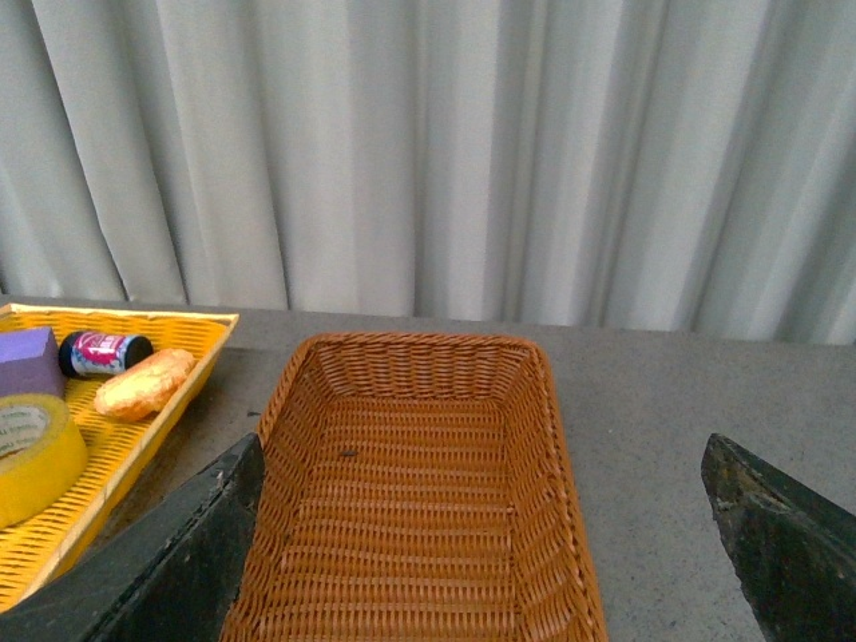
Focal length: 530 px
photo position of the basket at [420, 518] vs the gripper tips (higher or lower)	lower
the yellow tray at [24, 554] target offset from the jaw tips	30 cm left; 27 cm down; 17 cm forward
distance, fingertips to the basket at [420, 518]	33 cm
